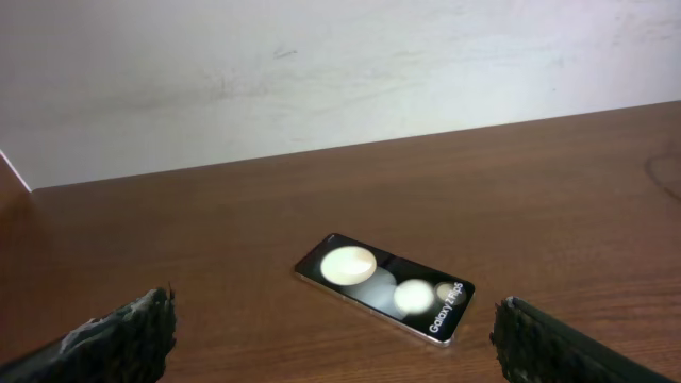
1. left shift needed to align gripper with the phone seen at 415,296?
no
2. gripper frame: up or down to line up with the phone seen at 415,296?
down
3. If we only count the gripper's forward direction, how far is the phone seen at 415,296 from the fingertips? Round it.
6 in
